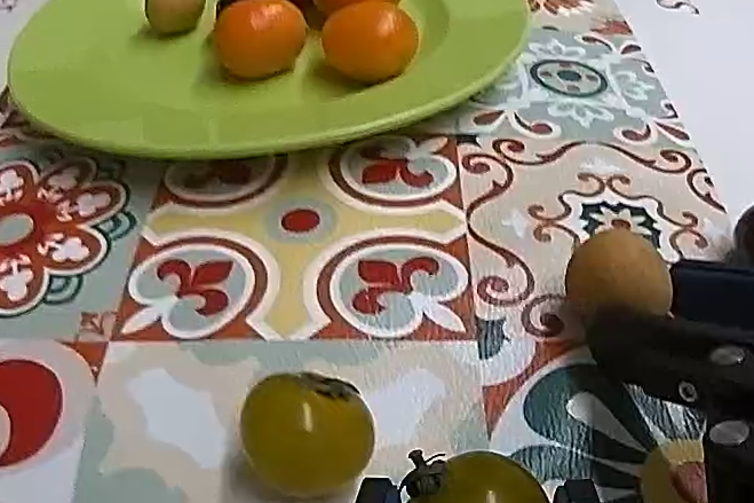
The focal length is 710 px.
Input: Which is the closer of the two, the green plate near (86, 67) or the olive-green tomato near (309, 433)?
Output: The olive-green tomato
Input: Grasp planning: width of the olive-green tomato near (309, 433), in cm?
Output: Approximately 2.8 cm
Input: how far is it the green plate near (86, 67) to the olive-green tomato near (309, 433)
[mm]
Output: Approximately 202 mm
